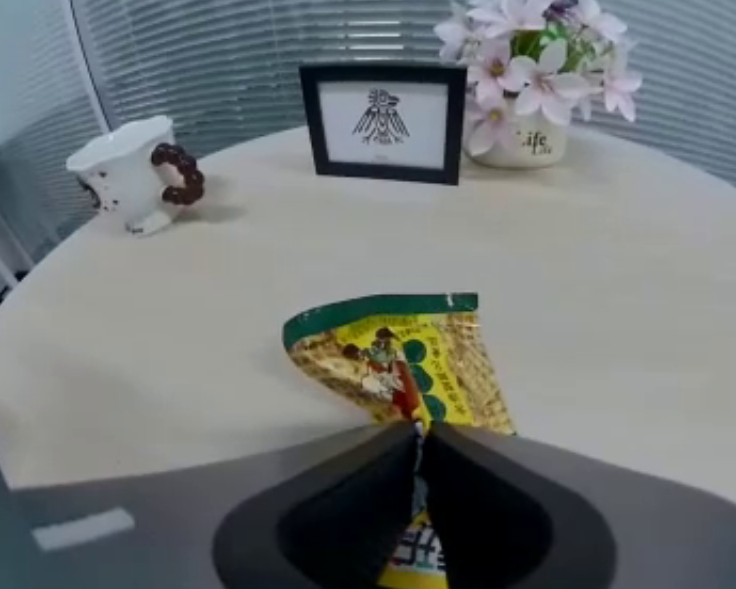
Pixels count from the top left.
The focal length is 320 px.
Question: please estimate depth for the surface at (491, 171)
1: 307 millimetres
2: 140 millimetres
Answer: 1

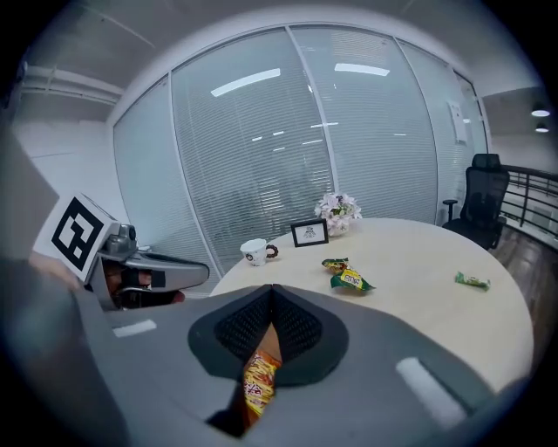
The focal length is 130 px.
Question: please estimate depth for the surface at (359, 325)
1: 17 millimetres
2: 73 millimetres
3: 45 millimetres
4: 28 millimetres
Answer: 3

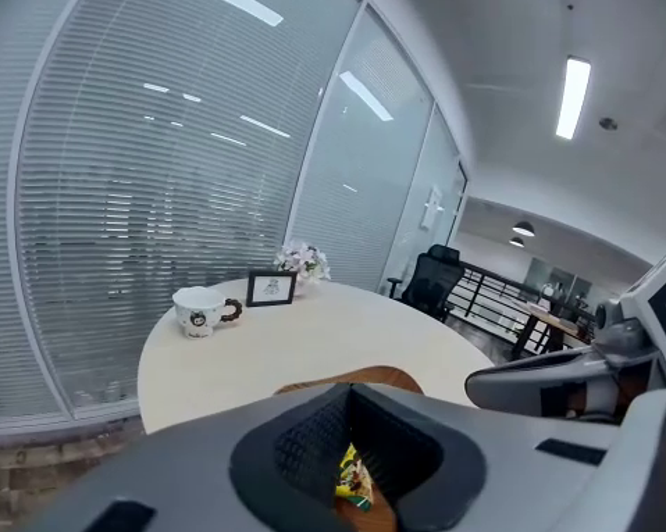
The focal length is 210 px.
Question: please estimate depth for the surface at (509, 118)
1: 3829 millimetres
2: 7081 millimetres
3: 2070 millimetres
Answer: 3

